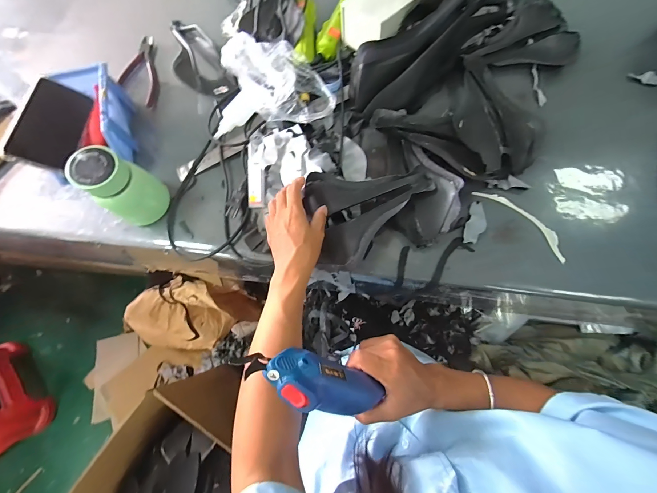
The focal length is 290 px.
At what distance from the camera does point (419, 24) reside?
1.496 ft

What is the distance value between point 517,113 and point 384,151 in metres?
0.242

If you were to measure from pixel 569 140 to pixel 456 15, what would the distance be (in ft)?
1.977

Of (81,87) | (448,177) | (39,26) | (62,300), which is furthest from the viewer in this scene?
(62,300)

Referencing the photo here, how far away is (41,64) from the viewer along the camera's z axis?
621 mm

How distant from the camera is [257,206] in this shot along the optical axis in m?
0.470

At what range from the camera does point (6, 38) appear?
61.2 centimetres

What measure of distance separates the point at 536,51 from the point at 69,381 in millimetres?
1881

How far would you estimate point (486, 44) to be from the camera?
1.793 ft

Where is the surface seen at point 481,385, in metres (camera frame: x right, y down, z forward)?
(0.188, 0.170, 0.351)

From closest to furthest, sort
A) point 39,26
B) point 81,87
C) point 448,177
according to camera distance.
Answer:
point 448,177
point 81,87
point 39,26

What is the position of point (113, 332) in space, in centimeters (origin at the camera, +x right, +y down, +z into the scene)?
(-93.7, 37.2, 124.6)

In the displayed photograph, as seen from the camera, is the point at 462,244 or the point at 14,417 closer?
the point at 462,244

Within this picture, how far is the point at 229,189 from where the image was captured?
487 millimetres

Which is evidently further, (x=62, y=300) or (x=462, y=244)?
(x=62, y=300)

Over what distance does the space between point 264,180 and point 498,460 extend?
17.95 inches

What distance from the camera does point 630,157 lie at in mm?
586

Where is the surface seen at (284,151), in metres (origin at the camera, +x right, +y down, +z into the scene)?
(-0.073, -0.157, 0.472)

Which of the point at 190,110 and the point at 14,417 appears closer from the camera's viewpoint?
the point at 190,110

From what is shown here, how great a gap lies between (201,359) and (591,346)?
1.533m

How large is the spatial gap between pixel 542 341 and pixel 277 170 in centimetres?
119.8

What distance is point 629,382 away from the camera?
107.3 cm

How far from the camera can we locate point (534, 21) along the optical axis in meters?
0.548
